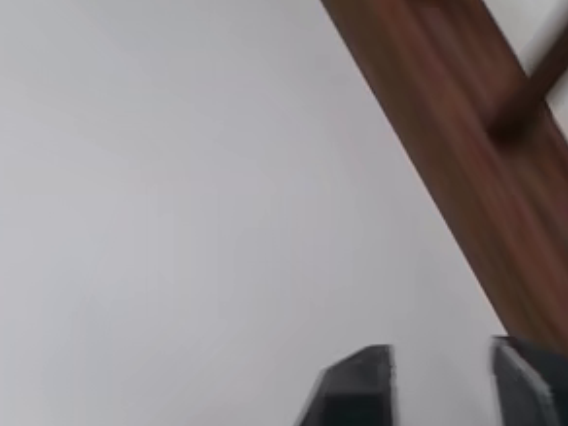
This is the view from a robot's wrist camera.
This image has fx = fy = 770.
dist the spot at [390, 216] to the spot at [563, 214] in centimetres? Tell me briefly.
Straight line: 3.4 centimeters.

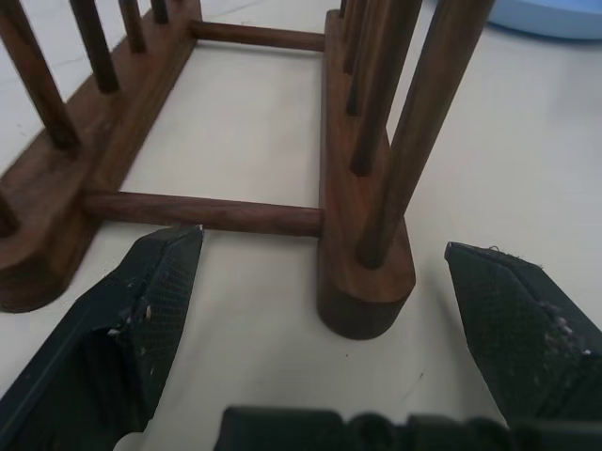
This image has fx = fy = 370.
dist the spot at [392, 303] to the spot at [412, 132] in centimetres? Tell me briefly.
Straight line: 4.0 centimeters.

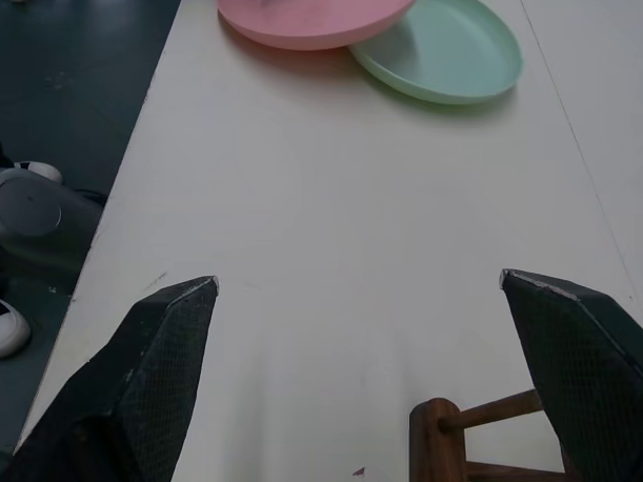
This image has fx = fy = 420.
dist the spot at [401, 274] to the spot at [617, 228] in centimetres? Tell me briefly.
Straight line: 19.2 centimeters.

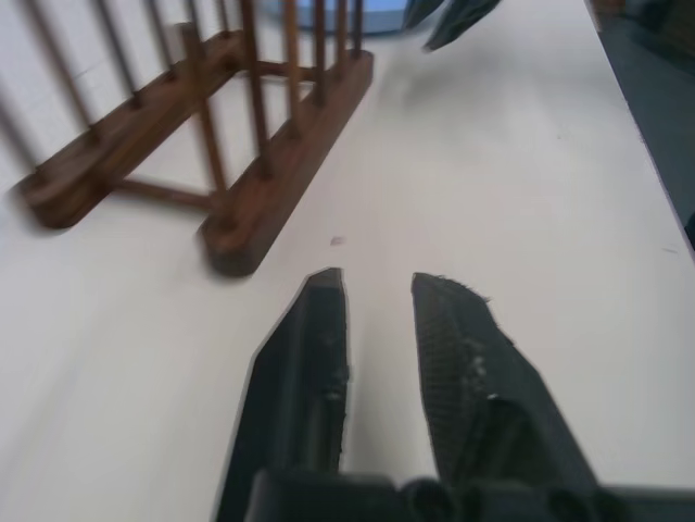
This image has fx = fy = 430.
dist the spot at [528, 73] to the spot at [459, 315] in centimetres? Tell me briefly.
Straight line: 27.9 centimeters.

